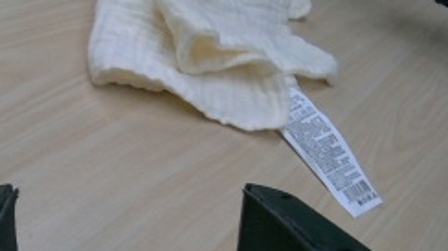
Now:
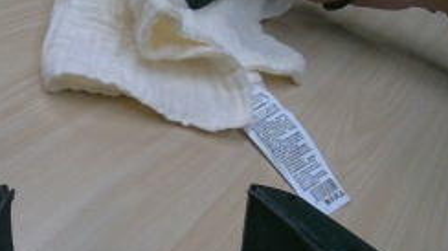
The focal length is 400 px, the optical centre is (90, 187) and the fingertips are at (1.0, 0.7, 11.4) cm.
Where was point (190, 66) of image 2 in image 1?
[229, 68]
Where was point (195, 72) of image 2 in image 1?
[234, 73]
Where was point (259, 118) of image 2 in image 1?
[294, 119]
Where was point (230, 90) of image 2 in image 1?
[267, 92]
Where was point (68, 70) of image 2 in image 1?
[117, 65]
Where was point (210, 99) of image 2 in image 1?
[248, 100]
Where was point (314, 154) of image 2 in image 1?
[348, 156]
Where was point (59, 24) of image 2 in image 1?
[106, 20]
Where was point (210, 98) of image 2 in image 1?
[248, 98]
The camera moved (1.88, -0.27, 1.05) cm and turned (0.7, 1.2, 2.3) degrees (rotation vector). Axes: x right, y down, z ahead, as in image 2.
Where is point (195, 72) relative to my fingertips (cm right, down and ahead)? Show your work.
Match in image 1: (234, 73)
Lens distortion: small
Without the rotation = (234, 73) rotated by (-0.7, -1.2, -2.3) degrees = (220, 74)
Disparity in x = 220 - 195 = 25 px
Pixels from centre = 220 - 90 = 130 px
Depth = (focal length * move right - pixels from centre * move ahead) / disparity = (400 * 1.88 - 130 * 1.05) / 25 = (752 - 136.5) / 25 = 615.5 / 25 = 24.6 cm
Right of the camera = (x - centre x) * depth / focal length = (195 - 90) * 24.6 / 400 = 6.5 cm
Down from the camera = (y - centre y) * depth / focal length = (72 - 187) * 24.6 / 400 = -7.1 cm
From the fingertips = (right, down, depth) - fingertips = (6.5, -7.1, 24.6) - (1.0, 0.7, 11.4) = (5.5, -7.8, 13.2) cm
Between the fingers? no
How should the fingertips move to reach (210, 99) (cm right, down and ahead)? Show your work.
Match in image 1: (248, 100)
Lens distortion: small
Without the rotation = (248, 100) rotated by (-0.7, -1.2, -2.3) degrees = (235, 100)
Disparity in x = 235 - 210 = 25 px
Pixels from centre = 235 - 90 = 145 px
Depth = (focal length * move right - pixels from centre * move ahead) / disparity = (400 * 1.88 - 145 * 1.05) / 25 = (752 - 152.25) / 25 = 599.75 / 25 = 24.0 cm
Right of the camera = (x - centre x) * depth / focal length = (210 - 90) * 24.0 / 400 = 7.2 cm
Down from the camera = (y - centre y) * depth / focal length = (99 - 187) * 24.0 / 400 = -5.3 cm
From the fingertips = (right, down, depth) - fingertips = (7.2, -5.3, 24.0) - (1.0, 0.7, 11.4) = (6.2, -6.0, 12.6) cm
Between the fingers? no
